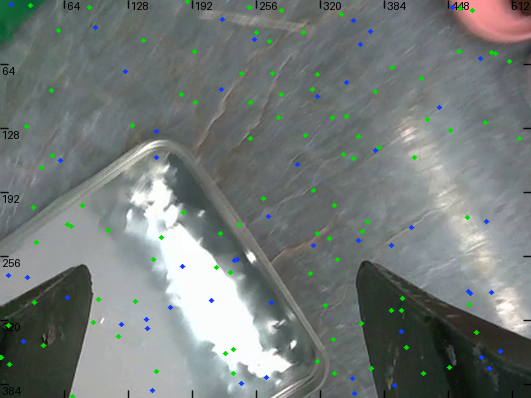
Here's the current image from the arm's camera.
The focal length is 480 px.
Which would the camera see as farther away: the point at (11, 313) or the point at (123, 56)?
the point at (123, 56)

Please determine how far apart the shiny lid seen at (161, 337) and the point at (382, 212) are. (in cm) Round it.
16 cm

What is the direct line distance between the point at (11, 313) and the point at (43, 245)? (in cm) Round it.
22 cm

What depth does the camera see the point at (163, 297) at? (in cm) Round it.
30 cm

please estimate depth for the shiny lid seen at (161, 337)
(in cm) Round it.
30 cm

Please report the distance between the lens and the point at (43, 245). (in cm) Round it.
30 cm

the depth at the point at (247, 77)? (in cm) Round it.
29 cm

